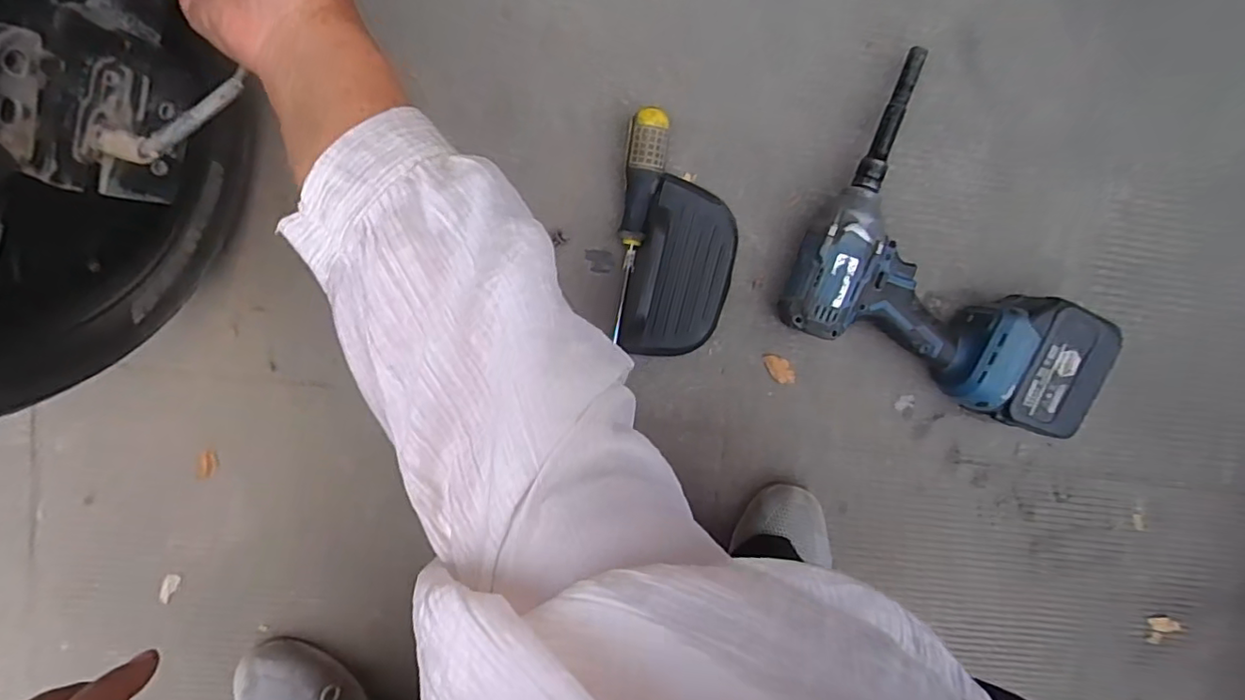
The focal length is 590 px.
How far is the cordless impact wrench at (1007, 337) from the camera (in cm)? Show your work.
Edge pixels: (824, 207), (1114, 365)
True size across the view ≈ 27.9 cm
Size in the image = √((1114 - 824)² + (365 - 207)²) = 330 px
Distance = focal length · true size / size in the image = 590 · 27.9 / 330 = 49.9 cm
